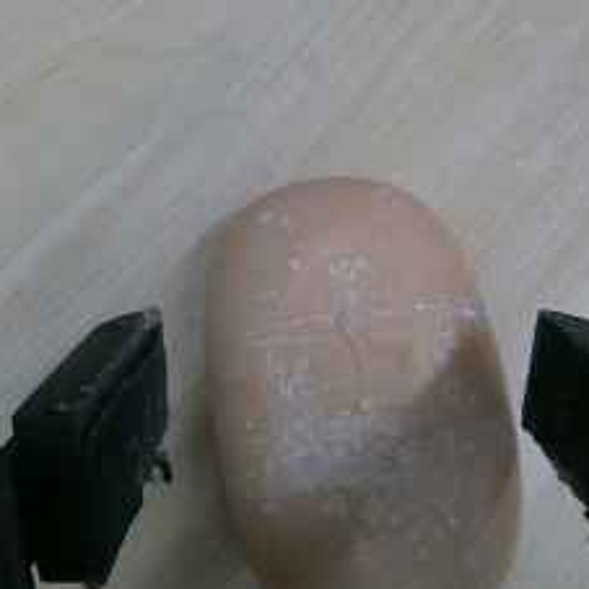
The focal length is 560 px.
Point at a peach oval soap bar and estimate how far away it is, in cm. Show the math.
Position in the image: (361, 413)
Endpoints: (217, 428), (501, 380)
Size in the image = √((501 − 217)² + (428 − 380)²) = 288 px
True size ≈ 5.3 cm
Distance = focal length × true size ÷ size in the image = 560 × 5.3 ÷ 288 = 10.3 cm
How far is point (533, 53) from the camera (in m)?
0.152
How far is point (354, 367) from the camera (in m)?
0.099
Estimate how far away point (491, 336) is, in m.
0.108
